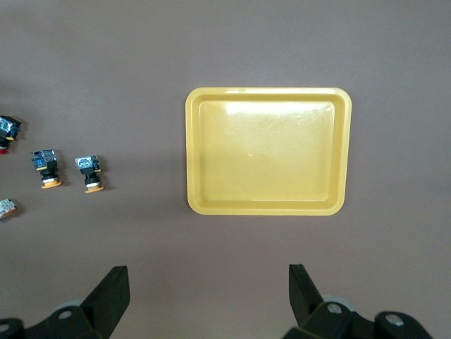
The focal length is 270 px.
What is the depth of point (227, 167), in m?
0.594
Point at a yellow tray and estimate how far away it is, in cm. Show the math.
Location: (266, 148)
Edge pixels: (187, 151), (347, 151)
Span in the image = 347 − 187 = 160 px
Physical span ≈ 33.1 cm
Distance = focal length × physical span ÷ span in the image = 270 × 33.1 ÷ 160 = 55.9 cm
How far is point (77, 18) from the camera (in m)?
0.549
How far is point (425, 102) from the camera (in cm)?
55.6
